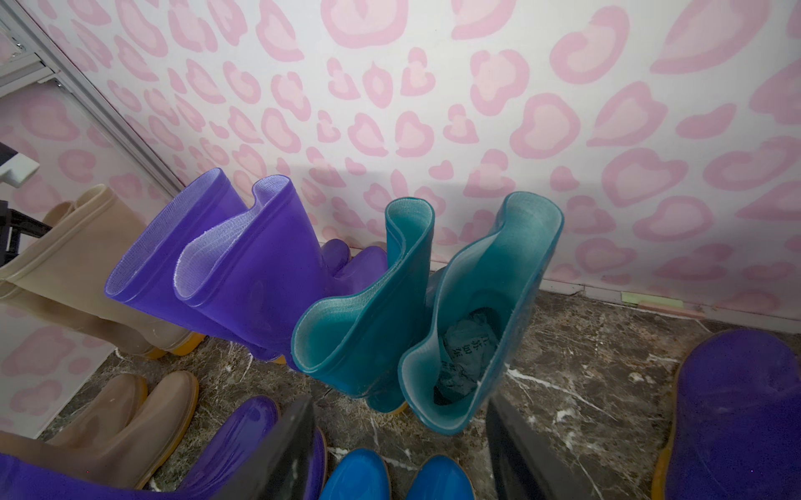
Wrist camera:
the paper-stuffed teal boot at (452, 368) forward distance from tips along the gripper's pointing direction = 16.3cm
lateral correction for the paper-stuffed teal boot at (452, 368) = Right
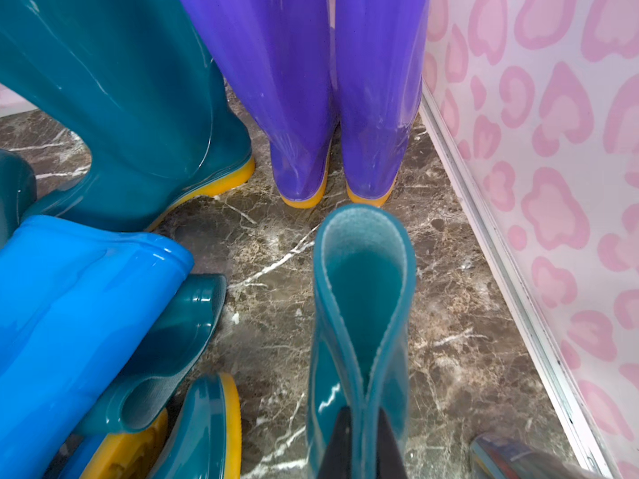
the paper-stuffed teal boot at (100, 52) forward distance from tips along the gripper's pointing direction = 15.3cm
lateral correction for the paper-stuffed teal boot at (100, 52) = Left
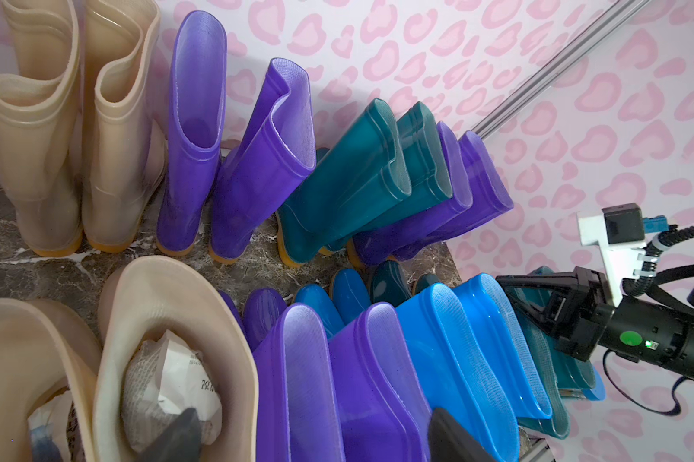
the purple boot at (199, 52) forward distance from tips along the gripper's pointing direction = 26.5cm
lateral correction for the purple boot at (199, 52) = Left
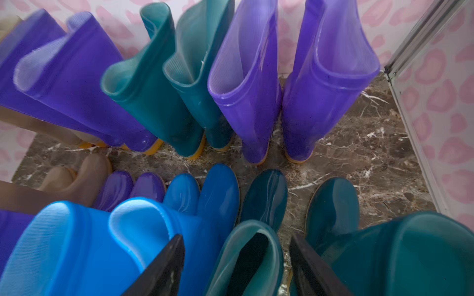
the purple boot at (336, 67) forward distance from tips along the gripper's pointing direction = 11.3cm
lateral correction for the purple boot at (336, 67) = Right
